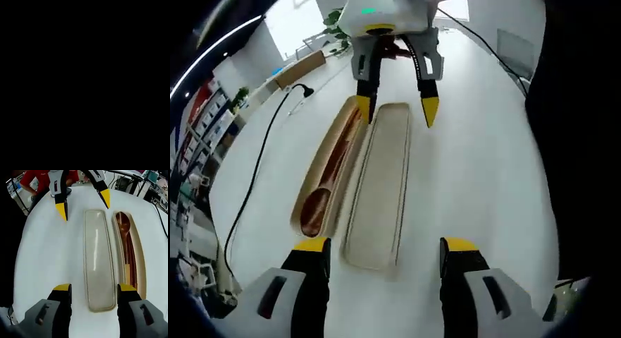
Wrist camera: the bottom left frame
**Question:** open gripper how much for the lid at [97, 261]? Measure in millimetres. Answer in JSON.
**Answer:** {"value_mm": 53}

